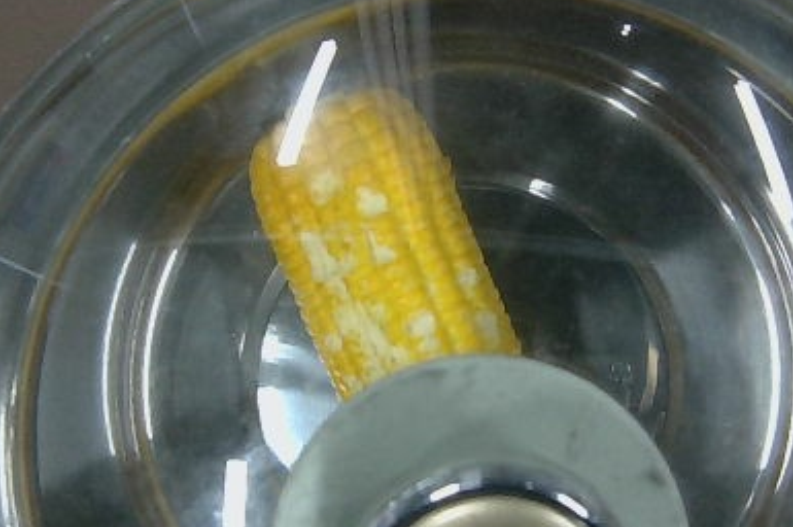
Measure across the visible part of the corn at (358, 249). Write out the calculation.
True span ≈ 4.6 cm
Edges: (289, 277), (462, 210)
Apparent span = √((462 - 289)² + (277 - 210)²) = 186 px
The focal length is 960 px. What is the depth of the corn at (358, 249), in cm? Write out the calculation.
Distance from the camera = focal length × true span / apparent span = 960 × 4.6 / 186 = 23.7 cm
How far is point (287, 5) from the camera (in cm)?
19.5
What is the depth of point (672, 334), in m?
0.277
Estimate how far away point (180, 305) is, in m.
0.257
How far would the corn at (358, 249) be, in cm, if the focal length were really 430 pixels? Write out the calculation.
Distance from the camera = focal length × true span / apparent span = 430 × 4.6 / 186 = 10.6 cm
